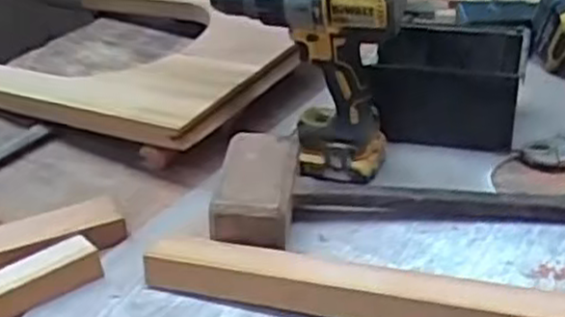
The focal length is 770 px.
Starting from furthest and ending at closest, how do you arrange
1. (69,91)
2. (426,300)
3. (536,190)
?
1. (69,91)
2. (536,190)
3. (426,300)

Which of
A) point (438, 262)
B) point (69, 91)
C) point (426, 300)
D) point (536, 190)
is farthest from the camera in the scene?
point (69, 91)

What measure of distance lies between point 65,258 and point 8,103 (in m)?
0.392

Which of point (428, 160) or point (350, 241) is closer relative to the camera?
point (350, 241)

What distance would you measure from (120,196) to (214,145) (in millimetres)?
125

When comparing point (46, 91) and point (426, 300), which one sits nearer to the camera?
point (426, 300)

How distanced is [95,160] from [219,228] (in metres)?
0.280

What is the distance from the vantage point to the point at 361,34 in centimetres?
81.2

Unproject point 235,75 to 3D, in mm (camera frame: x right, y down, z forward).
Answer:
(-57, -101, 946)

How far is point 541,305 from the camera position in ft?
2.093

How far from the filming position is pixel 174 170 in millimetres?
920

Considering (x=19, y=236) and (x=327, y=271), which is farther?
(x=19, y=236)

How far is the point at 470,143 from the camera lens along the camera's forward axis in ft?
2.978

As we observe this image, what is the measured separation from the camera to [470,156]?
2.952 ft

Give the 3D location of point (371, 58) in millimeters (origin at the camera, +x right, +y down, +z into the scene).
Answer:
(115, -130, 998)

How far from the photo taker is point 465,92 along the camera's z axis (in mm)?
887

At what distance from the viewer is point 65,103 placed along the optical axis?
97.6 centimetres

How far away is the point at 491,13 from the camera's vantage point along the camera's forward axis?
110.0 cm

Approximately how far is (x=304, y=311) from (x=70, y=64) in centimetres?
71.0

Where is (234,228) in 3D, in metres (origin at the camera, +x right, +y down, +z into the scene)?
(-0.047, 0.069, 0.757)

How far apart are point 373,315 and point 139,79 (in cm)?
46.3

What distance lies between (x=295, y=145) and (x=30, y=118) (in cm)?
41.2

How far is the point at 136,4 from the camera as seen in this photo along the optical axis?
1.339m
